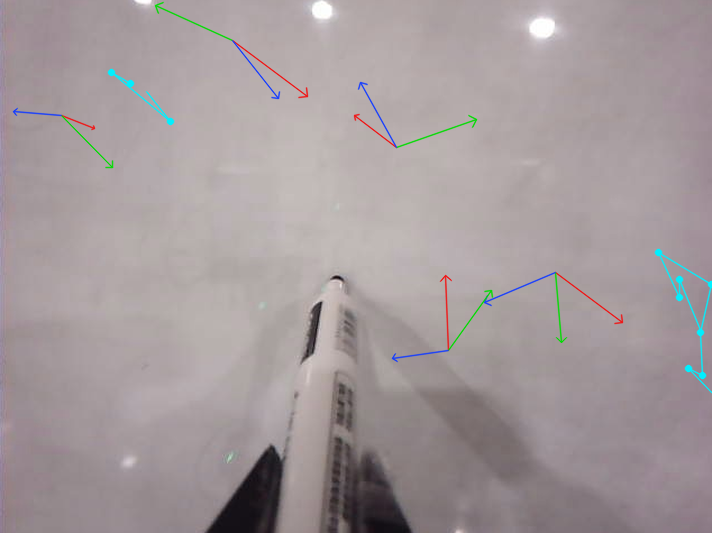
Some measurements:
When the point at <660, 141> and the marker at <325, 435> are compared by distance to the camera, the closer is the marker at <325, 435>.
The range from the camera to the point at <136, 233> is 19.8 cm.
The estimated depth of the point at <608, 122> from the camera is 14.9 cm.
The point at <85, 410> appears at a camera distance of 22.0 cm.
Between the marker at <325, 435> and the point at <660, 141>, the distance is 12.6 cm.
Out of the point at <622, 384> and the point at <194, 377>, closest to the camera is the point at <622, 384>.
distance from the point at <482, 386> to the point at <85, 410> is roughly 16.5 cm
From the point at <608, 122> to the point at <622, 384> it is 8.0 cm.
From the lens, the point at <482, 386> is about 17.2 cm away.
